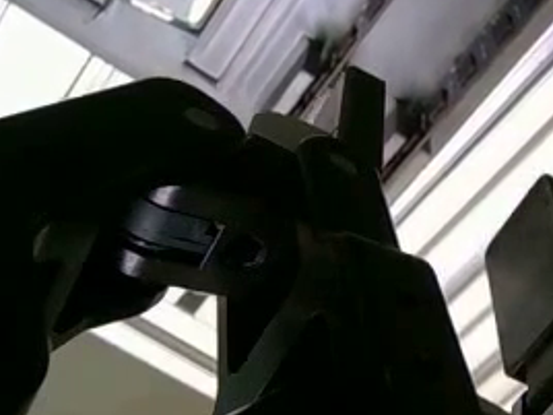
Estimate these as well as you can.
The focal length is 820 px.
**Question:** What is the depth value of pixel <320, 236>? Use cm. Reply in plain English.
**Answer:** Roughly 10.2 cm.

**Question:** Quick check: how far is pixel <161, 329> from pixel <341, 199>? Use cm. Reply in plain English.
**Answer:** About 26.1 cm.

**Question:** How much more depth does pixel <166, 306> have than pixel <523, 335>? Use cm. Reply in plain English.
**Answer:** Roughly 22.2 cm.

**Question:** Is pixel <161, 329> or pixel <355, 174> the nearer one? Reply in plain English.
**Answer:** Pixel <355, 174> is closer to the camera.

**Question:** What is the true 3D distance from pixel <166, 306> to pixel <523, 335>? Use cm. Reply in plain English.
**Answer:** That's roughly 23.9 cm.

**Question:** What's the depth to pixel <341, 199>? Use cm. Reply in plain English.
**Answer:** Maybe 11.3 cm.

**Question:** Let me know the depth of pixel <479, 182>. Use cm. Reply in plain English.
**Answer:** Its depth is about 29.7 cm.

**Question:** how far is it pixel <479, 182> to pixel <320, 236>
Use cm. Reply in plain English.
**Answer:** Around 20.7 cm, point to point.

